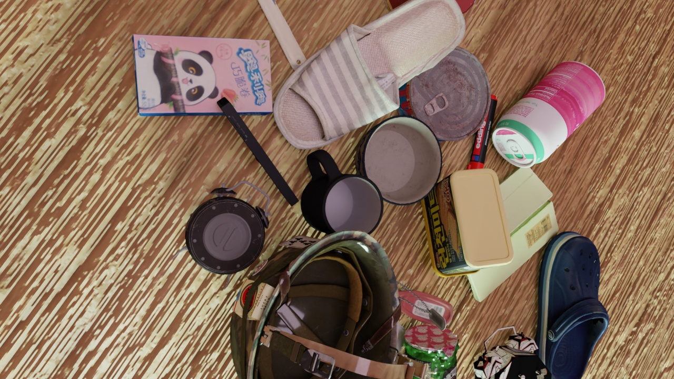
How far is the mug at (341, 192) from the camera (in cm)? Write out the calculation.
Edges: (326, 151), (326, 233)
Physical span ≈ 10.3 cm
Apparent span = 233 − 151 = 82 px
Focal length ≈ 480 px
Depth = focal length × physical span / apparent span = 480 × 10.3 / 82 = 60.3 cm
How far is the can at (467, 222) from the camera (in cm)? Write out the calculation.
Edges: (454, 171), (476, 271)
Physical span ≈ 13.6 cm
Apparent span = √((476 − 454)² + (271 − 171)²) = 102 px
Depth = focal length × physical span / apparent span = 480 × 13.6 / 102 = 64.0 cm
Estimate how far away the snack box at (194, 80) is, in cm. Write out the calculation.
Edges: (134, 75), (271, 74)
Physical span ≈ 16.0 cm
Apparent span = √((271 − 134)² + (75 − 74)²) = 137 px
Depth = focal length × physical span / apparent span = 480 × 16.0 / 137 = 56.1 cm
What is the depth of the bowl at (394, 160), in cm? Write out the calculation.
Edges: (399, 115), (399, 205)
Physical span ≈ 11.9 cm
Apparent span = 205 − 115 = 90 px
Depth = focal length × physical span / apparent span = 480 × 11.9 / 90 = 63.5 cm
